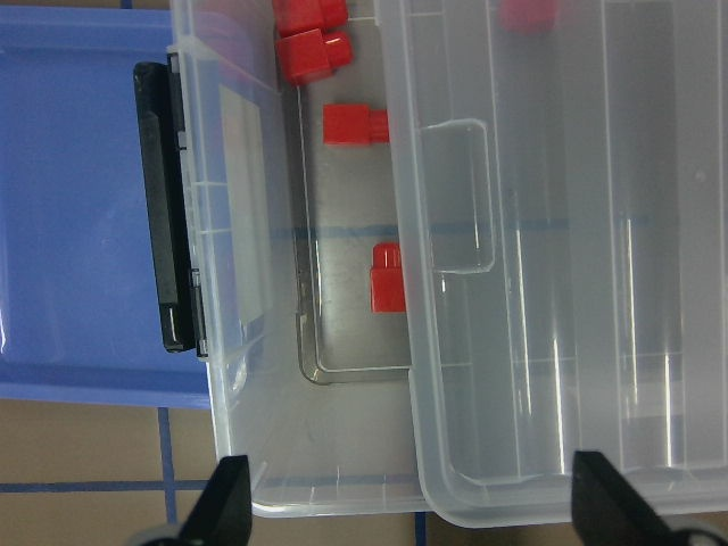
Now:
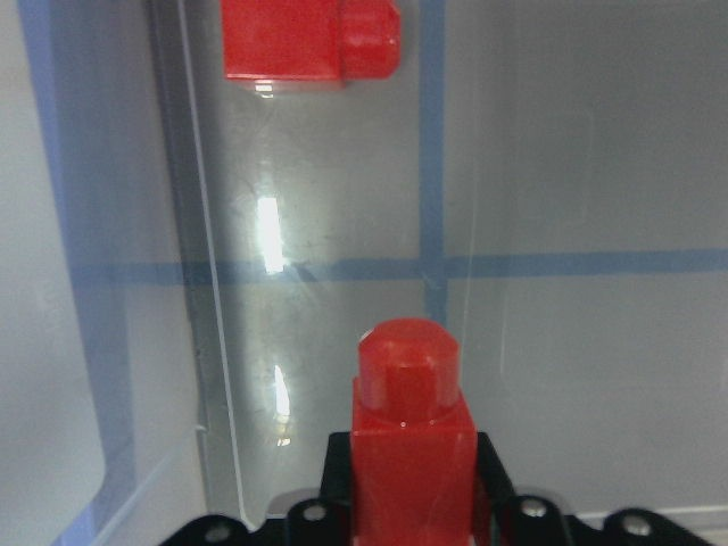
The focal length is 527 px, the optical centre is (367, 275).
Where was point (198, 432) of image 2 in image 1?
[297, 314]
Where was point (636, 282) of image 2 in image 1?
[510, 234]
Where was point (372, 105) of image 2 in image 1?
[382, 154]
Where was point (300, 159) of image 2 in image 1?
[350, 179]
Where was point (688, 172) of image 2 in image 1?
[529, 181]
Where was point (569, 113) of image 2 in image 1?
[471, 156]
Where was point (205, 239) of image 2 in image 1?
[305, 216]
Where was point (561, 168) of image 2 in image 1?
[469, 181]
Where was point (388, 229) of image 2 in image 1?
[390, 210]
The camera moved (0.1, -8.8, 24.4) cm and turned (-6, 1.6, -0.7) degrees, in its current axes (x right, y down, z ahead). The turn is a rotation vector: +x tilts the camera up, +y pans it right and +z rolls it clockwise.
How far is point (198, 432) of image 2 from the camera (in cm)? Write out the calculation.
In image 1: (297, 314)
Lens distortion: small
With the camera's turn undone = (297, 314) rotated by (6, -1.6, 0.7) degrees = (282, 258)
Disparity in y = 258 - 432 = -174 px
Pixels from centre = 258 - 275 = -17 px
Depth = (focal length * move down - pixels from centre * move ahead) / disparity = (527 * (-8.8) - (-17) * 24.4) / (-174) = (-4637.6 - (-414.8)) / (-174) = -4222.8 / (-174) = 24.3 cm
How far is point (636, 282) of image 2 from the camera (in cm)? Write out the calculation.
In image 1: (510, 234)
Lens distortion: small
With the camera's turn undone = (510, 234) rotated by (6, -1.6, 0.7) degrees = (497, 180)
Disparity in x = 497 - 636 = -139 px
Pixels from centre = 497 - 367 = 130 px
Depth = (focal length * move right - pixels from centre * move ahead) / disparity = (527 * 0.1 - 130 * 24.4) / (-139) = (52.7 - 3172) / (-139) = -3119.3 / (-139) = 22.4 cm
